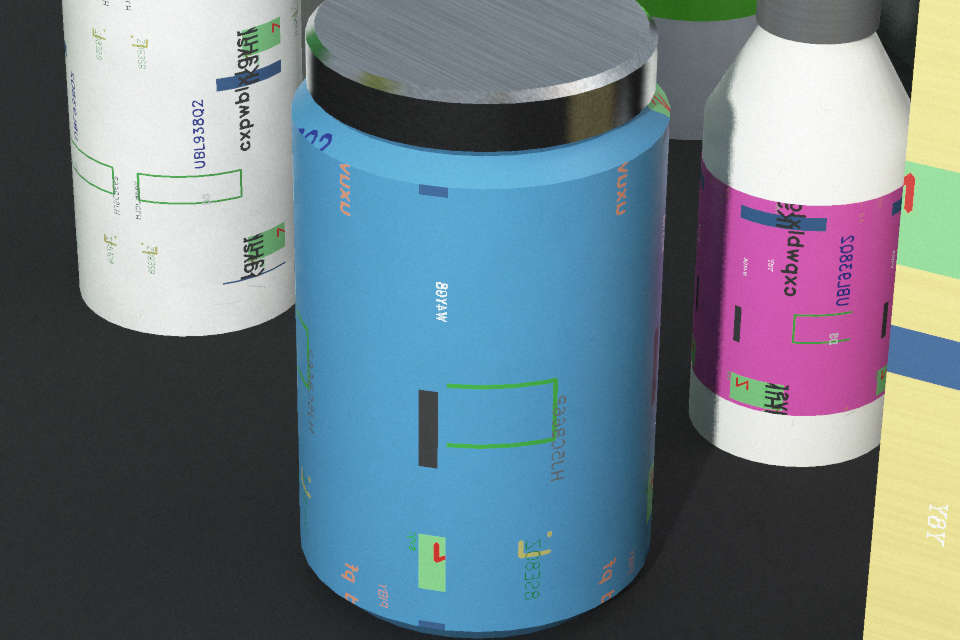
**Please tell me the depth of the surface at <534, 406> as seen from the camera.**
645 millimetres or so.

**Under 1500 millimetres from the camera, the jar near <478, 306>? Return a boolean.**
true

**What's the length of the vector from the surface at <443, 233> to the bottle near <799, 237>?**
It comes to 126 millimetres.

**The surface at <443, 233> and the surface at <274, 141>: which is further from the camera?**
My answer is the surface at <274, 141>.

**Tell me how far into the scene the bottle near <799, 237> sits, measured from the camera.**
It's 716 millimetres away.

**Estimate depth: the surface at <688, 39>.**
Looks like 902 millimetres.

